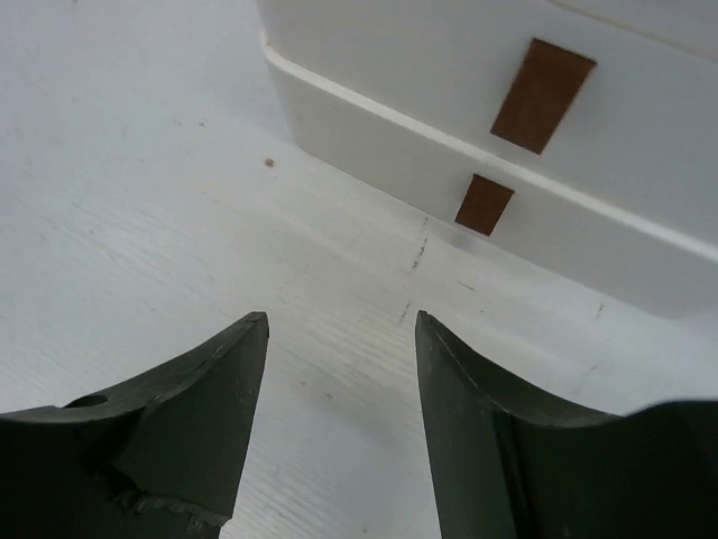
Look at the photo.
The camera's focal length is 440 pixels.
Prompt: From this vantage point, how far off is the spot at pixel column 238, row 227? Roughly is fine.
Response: In this image, the depth of the spot at pixel column 238, row 227 is roughly 27 centimetres.

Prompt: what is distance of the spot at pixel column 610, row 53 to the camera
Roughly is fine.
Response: The depth of the spot at pixel column 610, row 53 is 12 centimetres.

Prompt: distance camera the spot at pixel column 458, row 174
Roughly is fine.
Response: The spot at pixel column 458, row 174 lies at roughly 21 centimetres from the camera.

